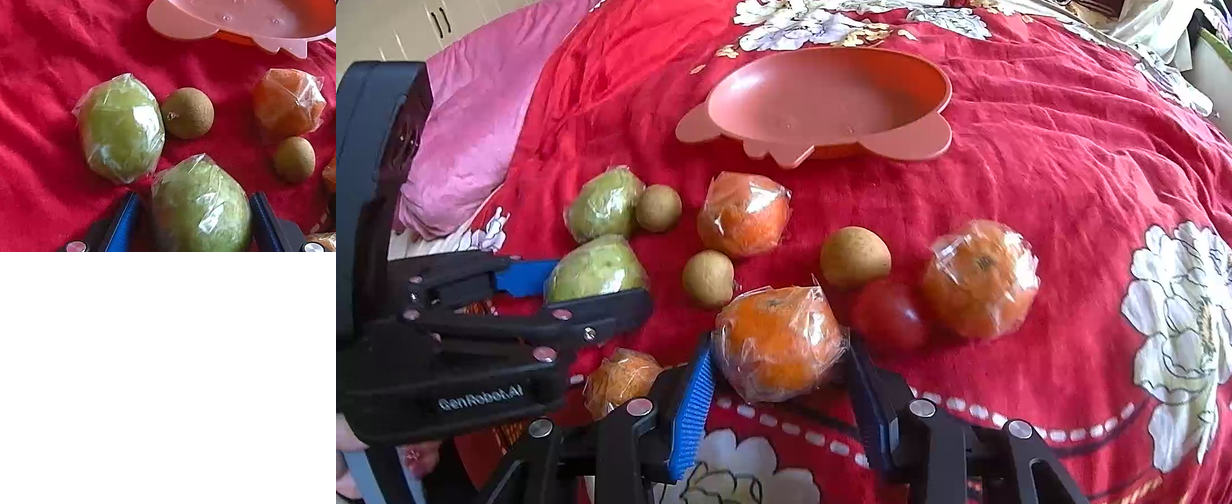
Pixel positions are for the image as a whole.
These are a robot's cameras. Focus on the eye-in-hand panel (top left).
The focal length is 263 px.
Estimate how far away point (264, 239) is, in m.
0.090
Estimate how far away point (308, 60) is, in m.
0.166
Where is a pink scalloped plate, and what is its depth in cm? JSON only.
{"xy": [245, 0], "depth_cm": 19.8}
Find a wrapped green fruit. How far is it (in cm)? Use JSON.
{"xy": [200, 217], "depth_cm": 9.0}
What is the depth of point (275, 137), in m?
0.134
